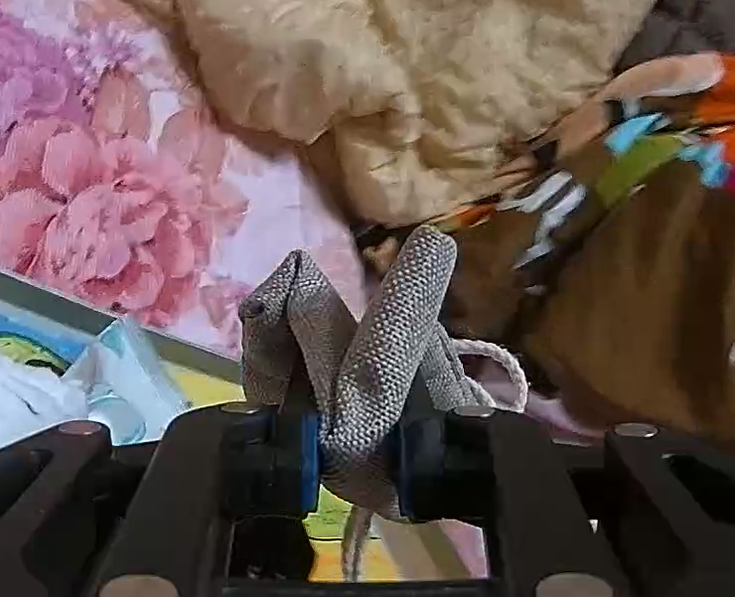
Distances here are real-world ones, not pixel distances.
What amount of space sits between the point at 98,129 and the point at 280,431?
0.371 m

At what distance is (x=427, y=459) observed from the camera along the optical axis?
0.109m

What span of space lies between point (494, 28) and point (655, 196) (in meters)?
0.216

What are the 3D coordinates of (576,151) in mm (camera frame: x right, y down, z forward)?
(173, -118, 589)

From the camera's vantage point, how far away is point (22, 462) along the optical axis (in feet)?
0.279

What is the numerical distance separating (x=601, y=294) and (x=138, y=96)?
338 millimetres

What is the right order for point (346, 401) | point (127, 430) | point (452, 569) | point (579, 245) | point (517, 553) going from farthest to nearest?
1. point (579, 245)
2. point (452, 569)
3. point (127, 430)
4. point (346, 401)
5. point (517, 553)

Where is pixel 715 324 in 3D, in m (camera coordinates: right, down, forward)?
(0.234, 0.023, 0.463)

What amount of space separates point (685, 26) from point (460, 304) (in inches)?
15.46

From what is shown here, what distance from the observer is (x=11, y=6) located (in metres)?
0.399

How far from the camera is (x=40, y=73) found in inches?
15.90

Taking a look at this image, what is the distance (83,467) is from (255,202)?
0.438 m

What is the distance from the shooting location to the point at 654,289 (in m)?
0.487

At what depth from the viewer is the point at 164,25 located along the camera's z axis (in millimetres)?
490

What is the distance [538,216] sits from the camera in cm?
53.3

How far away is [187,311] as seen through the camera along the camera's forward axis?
44.3 centimetres

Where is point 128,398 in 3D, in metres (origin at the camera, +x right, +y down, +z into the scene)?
(-0.096, 0.042, 0.290)

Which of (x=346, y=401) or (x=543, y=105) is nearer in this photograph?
(x=346, y=401)

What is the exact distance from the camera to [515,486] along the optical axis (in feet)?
0.278

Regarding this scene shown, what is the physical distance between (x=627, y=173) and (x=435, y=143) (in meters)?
0.157

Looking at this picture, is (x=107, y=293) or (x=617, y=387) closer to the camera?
(x=107, y=293)

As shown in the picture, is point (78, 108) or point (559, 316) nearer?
point (78, 108)

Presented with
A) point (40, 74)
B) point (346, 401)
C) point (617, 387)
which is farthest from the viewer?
point (617, 387)
